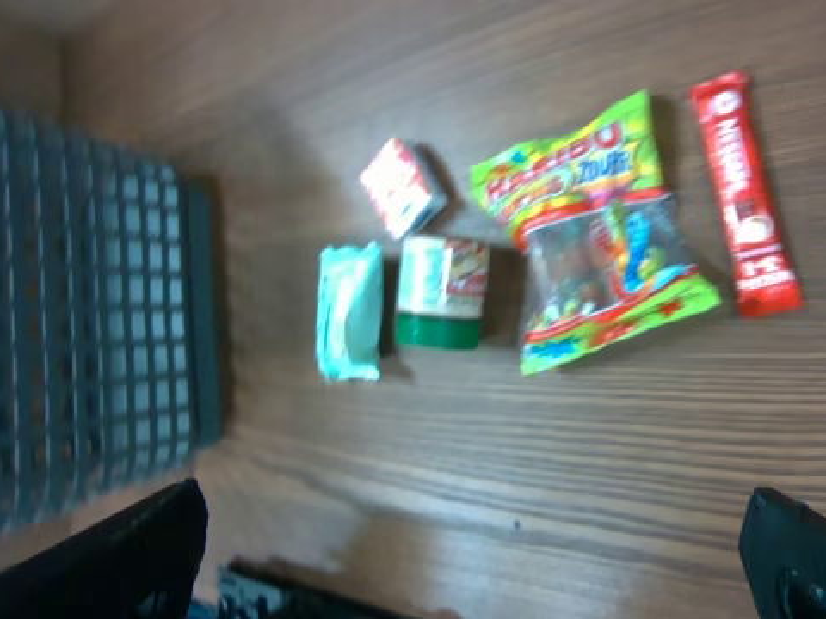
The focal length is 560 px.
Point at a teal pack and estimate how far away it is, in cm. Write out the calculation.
Location: (350, 284)
Edges: (350, 246), (350, 379)
Size in the image = 379 - 246 = 133 px
True size ≈ 11.7 cm
Distance = focal length · true size / size in the image = 560 · 11.7 / 133 = 49.3 cm
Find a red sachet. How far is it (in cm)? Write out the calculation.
Location: (766, 286)
Edges: (720, 76), (772, 313)
Size in the image = √((772 - 720)² + (313 - 76)²) = 243 px
True size ≈ 15.5 cm
Distance = focal length · true size / size in the image = 560 · 15.5 / 243 = 35.7 cm
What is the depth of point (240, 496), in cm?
62.2
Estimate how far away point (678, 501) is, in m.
0.377
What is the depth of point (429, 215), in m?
0.470
